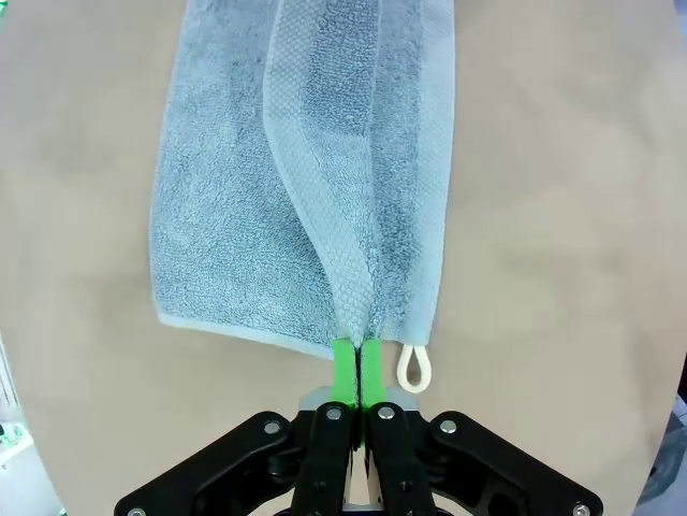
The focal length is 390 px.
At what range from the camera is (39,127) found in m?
0.224

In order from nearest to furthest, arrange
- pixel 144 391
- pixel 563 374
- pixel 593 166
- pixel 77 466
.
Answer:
pixel 593 166 → pixel 563 374 → pixel 144 391 → pixel 77 466

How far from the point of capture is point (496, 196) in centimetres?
21.2

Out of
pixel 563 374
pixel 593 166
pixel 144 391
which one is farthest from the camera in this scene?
pixel 144 391

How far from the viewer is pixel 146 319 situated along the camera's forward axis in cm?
24.0

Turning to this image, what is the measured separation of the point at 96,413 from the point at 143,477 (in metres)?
0.068

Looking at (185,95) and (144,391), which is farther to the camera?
(144,391)

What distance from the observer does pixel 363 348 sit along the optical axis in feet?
0.452

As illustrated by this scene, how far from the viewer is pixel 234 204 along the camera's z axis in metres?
0.223

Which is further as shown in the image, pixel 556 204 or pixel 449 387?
pixel 449 387

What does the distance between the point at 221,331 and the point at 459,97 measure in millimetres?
204

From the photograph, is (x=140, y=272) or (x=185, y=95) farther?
(x=140, y=272)

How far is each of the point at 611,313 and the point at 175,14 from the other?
14.07 inches

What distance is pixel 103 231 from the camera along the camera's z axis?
0.763ft

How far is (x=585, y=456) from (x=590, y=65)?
28.5 cm

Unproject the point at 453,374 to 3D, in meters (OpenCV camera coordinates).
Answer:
(0.068, 0.069, 0.231)

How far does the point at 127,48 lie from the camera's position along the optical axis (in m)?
0.211

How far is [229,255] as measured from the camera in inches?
8.98

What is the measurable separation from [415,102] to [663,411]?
31.3 cm

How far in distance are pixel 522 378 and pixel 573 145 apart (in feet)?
0.500

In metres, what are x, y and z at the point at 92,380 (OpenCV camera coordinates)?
(-0.199, 0.091, 0.252)

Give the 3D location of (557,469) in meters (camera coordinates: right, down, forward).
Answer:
(0.164, 0.157, 0.239)

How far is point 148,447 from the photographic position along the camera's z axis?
0.258 m
